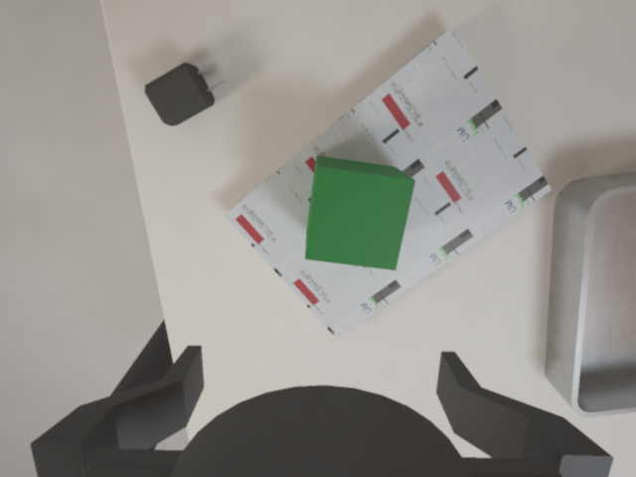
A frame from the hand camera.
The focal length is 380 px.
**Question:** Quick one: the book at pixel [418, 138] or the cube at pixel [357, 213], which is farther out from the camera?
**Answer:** the book

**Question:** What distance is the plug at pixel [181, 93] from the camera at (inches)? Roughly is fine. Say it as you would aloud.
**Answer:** ten inches

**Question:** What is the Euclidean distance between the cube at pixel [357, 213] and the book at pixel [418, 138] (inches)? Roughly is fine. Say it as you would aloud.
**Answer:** four inches

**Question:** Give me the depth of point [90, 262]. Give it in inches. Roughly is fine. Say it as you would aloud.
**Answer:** forty-four inches

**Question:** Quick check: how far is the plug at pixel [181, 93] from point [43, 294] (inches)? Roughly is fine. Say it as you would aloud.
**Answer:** forty-seven inches

